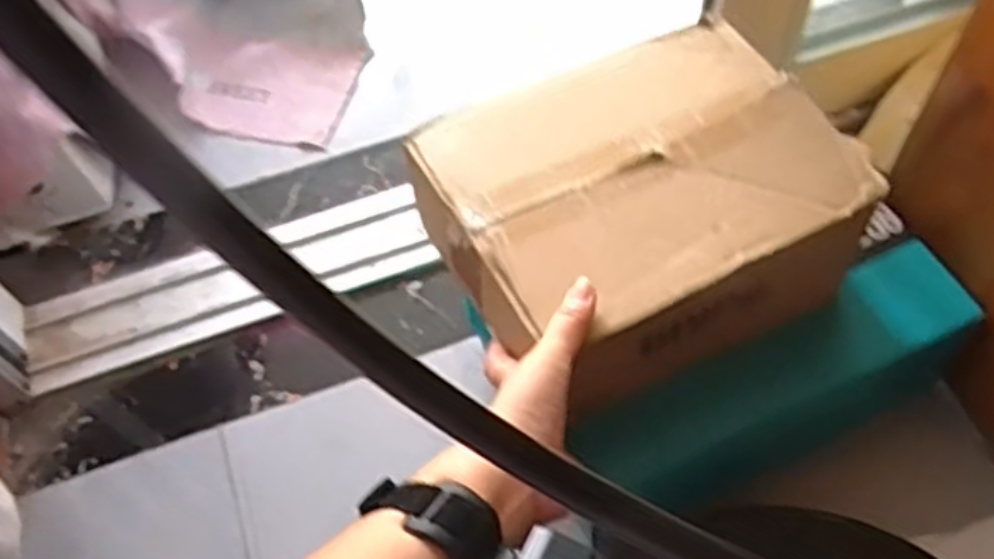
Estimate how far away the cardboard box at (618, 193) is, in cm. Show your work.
Edges: (479, 310), (858, 142)
Actual span ≈ 28.4 cm
Span in the image = √((858 - 479)² + (310 - 142)²) = 415 px
Focal length ≈ 900 px
Distance = focal length · actual span / span in the image = 900 · 28.4 / 415 = 61.6 cm
